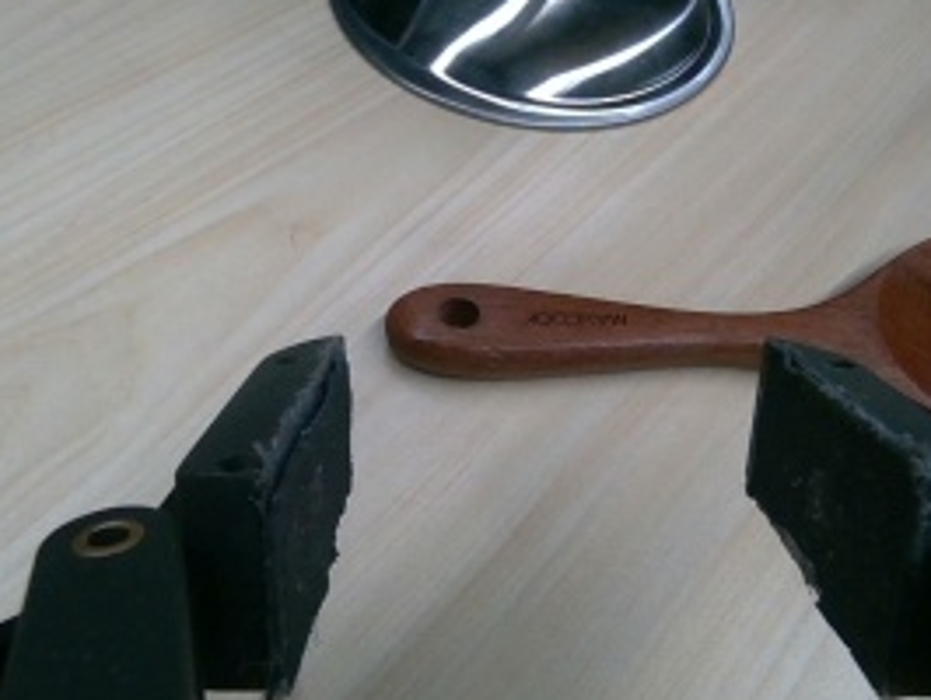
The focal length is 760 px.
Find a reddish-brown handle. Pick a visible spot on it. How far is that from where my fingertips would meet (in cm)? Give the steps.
Where the fingertips would meet: pixel (551, 397), depth ~ 11.4 cm
Reddish-brown handle: pixel (467, 330), depth ~ 18.5 cm
Forward = object depth - fingertip depth = 18.5 - 11.4 = 7.1 cm
Right of the fingertips ~ -1.4 cm
Down from the fingertips ~ -1.1 cm
Total distance = sqrt(forward**2 + right**2 + down**2) = sqrt(7.1**2 + (-1.4)**2 + (-1.1)**2) = 7.3 cm
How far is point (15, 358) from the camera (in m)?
0.182
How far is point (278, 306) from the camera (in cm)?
19.7
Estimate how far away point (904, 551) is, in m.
0.072
